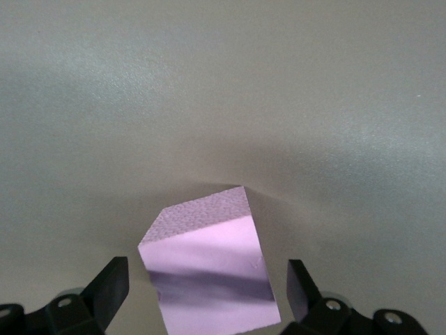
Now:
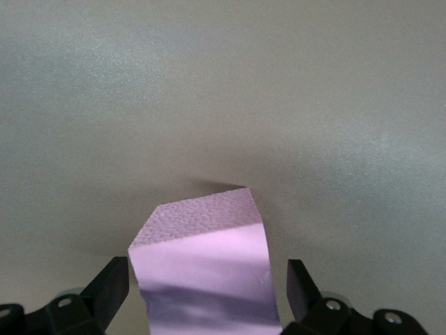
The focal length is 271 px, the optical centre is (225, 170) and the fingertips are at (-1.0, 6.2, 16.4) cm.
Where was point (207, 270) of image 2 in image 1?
[207, 260]
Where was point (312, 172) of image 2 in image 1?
[300, 167]
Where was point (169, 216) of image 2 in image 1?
[173, 217]
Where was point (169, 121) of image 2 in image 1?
[167, 132]
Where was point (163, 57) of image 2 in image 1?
[157, 76]
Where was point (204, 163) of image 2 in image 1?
[201, 167]
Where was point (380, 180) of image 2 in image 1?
[364, 169]
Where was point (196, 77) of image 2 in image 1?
[188, 91]
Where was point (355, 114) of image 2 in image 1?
[335, 111]
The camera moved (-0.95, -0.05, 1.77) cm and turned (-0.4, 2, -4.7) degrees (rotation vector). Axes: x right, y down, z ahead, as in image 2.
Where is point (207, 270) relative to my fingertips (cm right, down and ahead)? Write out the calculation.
Same point in image 1: (207, 260)
Lens distortion: small
Corrected for the turn = (207, 260) rotated by (0.4, -2, 4.7) degrees = (190, 256)
Parallax in x = 190 - 207 = -17 px
Pixels from centre = 190 - 225 = -35 px
Depth = (focal length * move right - pixels from centre * move ahead) / parallax = (271 * (-0.95) - (-35) * 1.77) / (-17) = (-257.45 - (-61.95)) / (-17) = -195.5 / (-17) = 11.5 cm
Right of the camera = (x - centre x) * depth / focal length = (207 - 225) * 11.5 / 271 = -0.8 cm
Down from the camera = (y - centre y) * depth / focal length = (270 - 170) * 11.5 / 271 = 4.2 cm
Offset = (right, down, depth) - fingertips = (-0.8, 4.2, 11.5) - (-1.0, 6.2, 16.4) = (0.2, -2.0, -4.9) cm
Between the fingers? no
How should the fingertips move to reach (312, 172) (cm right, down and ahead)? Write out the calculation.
Same point in image 1: (300, 167)
Lens distortion: small
Corrected for the turn = (300, 167) rotated by (0.4, -2, 4.7) degrees = (290, 171)
Parallax in x = 290 - 312 = -22 px
Pixels from centre = 290 - 225 = 65 px
Depth = (focal length * move right - pixels from centre * move ahead) / parallax = (271 * (-0.95) - 65 * 1.77) / (-22) = (-257.45 - 115.05) / (-22) = -372.5 / (-22) = 16.9 cm
Right of the camera = (x - centre x) * depth / focal length = (312 - 225) * 16.9 / 271 = 5.4 cm
Down from the camera = (y - centre y) * depth / focal length = (172 - 170) * 16.9 / 271 = 0.1 cm
Offset = (right, down, depth) - fingertips = (5.4, 0.1, 16.9) - (-1.0, 6.2, 16.4) = (6.4, -6.1, 0.5) cm
Between the fingers? no
